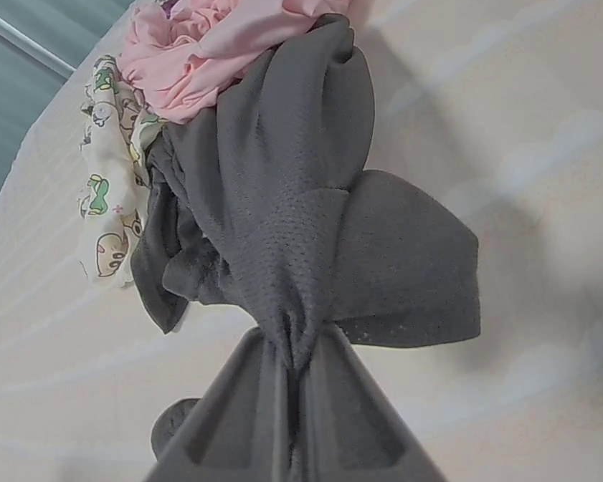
Prompt: Where along the depth axis is the spot at pixel (601, 198), counting from the camera, in cm? Answer in JSON.
Response: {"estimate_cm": 12.5}

Prompt: Depth reading at the spot at pixel (117, 299), in cm? Answer in JSON.
Response: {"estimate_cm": 33.7}

Prompt: What distance is there between the spot at pixel (117, 299) and the spot at pixel (396, 379), in cm? Answer in JSON.
Response: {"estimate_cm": 27.4}

Prompt: distance from the spot at pixel (601, 198) to the spot at pixel (67, 99), in cm? Answer in JSON.
Response: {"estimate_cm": 132.5}

